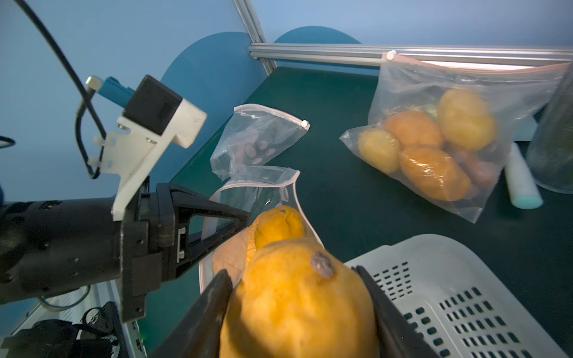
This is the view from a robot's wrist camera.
If I drew a straight line from the spot at pixel (295, 142) to the spot at pixel (284, 305), how long would it be?
[A] 44.1 centimetres
[B] 27.4 centimetres
[C] 71.1 centimetres
Answer: [A]
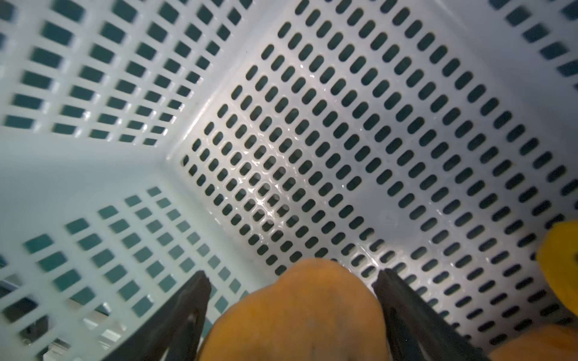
If I drew a straight line from the spot at pixel (100, 222) to the spot at pixel (501, 339), how long would it be?
[A] 17.7 centimetres
[B] 12.4 centimetres
[C] 25.3 centimetres
[D] 8.7 centimetres
Answer: [C]
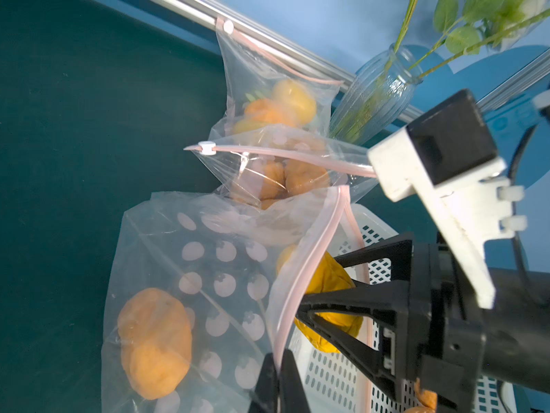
If I drew a straight line from the spot at pixel (460, 28) to the spot at pixel (342, 17), how long would it be?
[A] 19.3 centimetres
[B] 12.3 centimetres
Answer: [A]
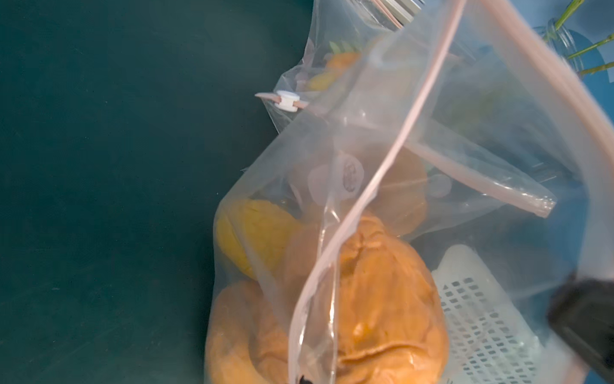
If I drew a straight line from the spot at pixel (42, 325) to the spot at pixel (233, 171), how long would it be?
[A] 38.0 centimetres
[B] 18.1 centimetres
Answer: [B]
